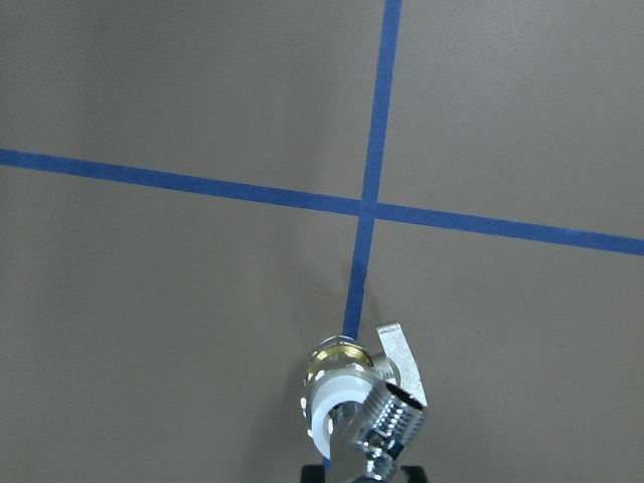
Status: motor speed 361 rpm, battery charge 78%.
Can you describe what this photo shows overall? The photo looks onto a plain grey-brown surface marked with two blue lines that cross. Near the bottom there is a cluster of shiny metal, gold-coloured and white rounded parts, with a pale flat bar beside them. The rest of the surface in view is empty.
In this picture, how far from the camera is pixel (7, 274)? 28.7 centimetres
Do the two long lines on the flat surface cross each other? Yes, they cross.
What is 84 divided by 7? It is 12.
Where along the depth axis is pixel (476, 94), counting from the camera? 28.1 centimetres
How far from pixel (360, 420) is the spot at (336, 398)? 4.1 centimetres
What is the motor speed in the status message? The motor speed is 361 rpm.
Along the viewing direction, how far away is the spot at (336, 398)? 19.6 centimetres
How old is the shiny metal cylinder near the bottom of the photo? I can't tell its age from a photo.
